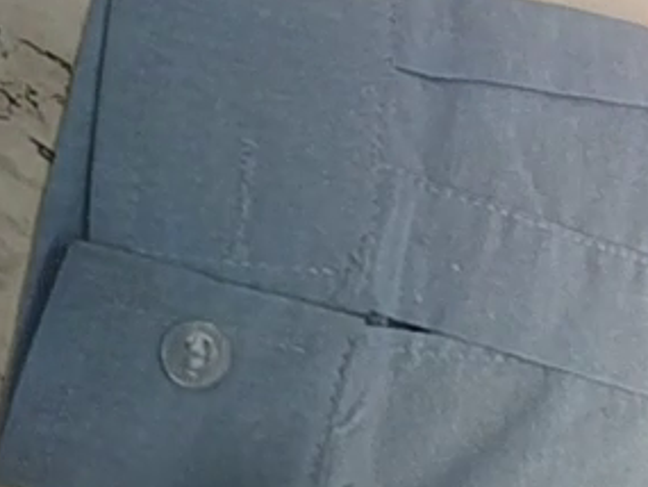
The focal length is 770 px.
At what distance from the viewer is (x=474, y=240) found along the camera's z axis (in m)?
0.158

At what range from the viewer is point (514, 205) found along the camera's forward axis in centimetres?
16.2

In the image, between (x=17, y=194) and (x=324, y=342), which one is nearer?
(x=17, y=194)

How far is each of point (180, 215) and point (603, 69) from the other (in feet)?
0.356

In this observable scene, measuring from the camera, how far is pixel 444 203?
0.155 metres

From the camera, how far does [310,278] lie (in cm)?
14.3

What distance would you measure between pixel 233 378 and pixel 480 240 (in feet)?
0.194

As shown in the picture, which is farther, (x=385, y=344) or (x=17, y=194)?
(x=385, y=344)

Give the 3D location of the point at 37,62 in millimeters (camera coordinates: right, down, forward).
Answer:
(-50, -31, 125)

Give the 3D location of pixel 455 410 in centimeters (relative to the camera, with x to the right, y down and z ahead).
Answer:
(2.8, 3.4, 15.5)

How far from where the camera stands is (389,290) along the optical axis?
5.89 inches

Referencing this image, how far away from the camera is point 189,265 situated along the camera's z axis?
13.3 centimetres

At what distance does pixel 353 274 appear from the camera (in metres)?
0.146

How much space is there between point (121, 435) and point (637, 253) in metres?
0.125

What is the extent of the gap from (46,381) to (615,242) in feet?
0.421

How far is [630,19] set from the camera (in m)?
0.180

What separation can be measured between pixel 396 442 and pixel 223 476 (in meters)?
0.036

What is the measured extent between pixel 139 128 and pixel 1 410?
0.180ft

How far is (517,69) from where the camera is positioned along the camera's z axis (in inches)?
6.46

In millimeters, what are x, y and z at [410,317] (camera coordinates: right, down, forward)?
(17, 15, 151)

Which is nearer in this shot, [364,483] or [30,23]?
[30,23]
